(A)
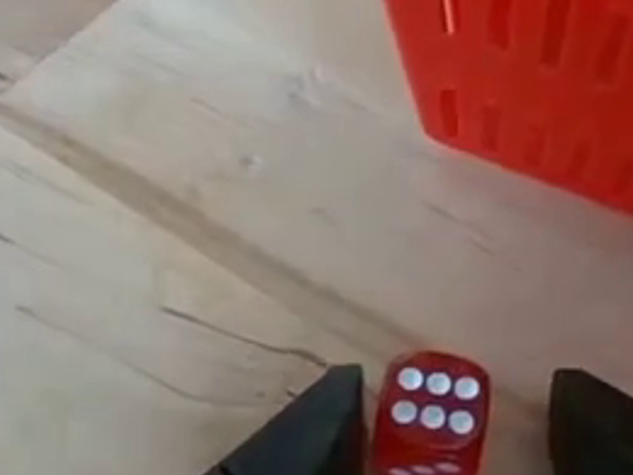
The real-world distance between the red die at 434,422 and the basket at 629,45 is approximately 51mm.
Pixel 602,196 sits 121mm from the camera.
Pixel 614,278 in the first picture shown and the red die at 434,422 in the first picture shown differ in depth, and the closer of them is the red die at 434,422 in the first picture shown.
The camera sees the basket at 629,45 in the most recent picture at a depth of 90mm.
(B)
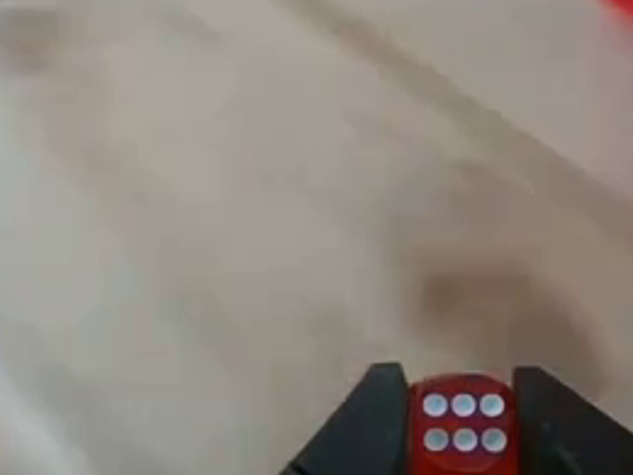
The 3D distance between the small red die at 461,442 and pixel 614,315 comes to 41mm.
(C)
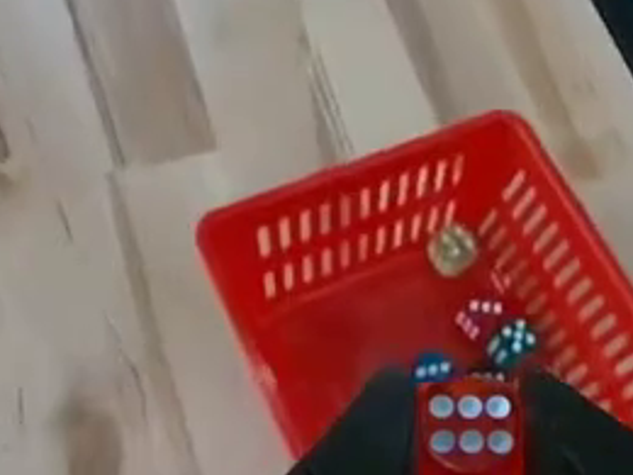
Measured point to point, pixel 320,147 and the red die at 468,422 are 232mm apart.
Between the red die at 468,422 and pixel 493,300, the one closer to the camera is the red die at 468,422.
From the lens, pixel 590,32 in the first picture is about 91mm away.
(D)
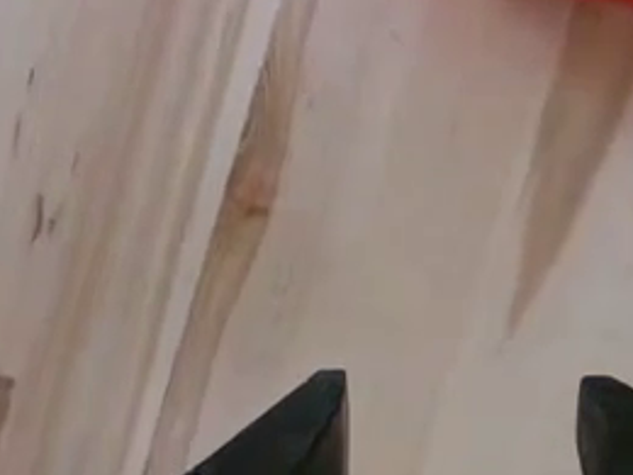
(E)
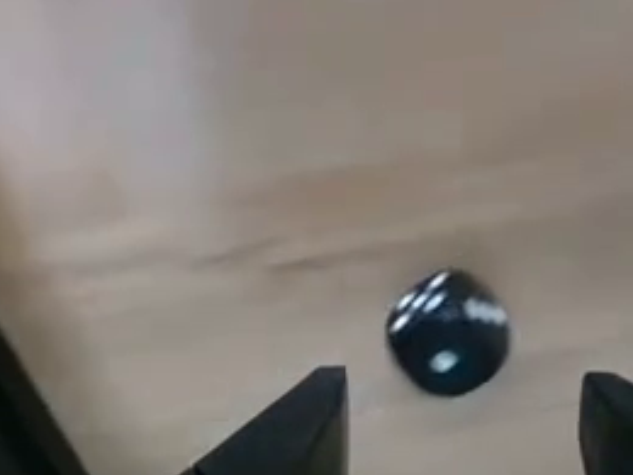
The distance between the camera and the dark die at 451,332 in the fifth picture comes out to 121mm.
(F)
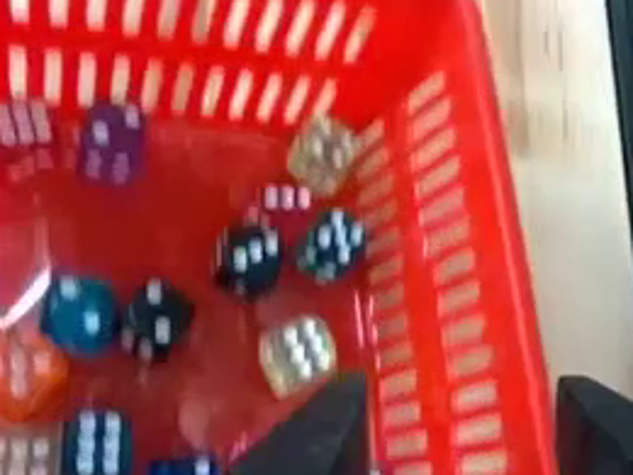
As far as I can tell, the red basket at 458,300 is 167mm from the camera.
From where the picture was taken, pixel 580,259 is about 236mm away.
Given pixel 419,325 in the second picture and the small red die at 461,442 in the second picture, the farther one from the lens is pixel 419,325 in the second picture.
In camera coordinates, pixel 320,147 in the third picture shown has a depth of 318mm.
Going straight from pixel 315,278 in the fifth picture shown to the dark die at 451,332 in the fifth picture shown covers 24mm.
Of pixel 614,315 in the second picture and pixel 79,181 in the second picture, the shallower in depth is pixel 614,315 in the second picture.
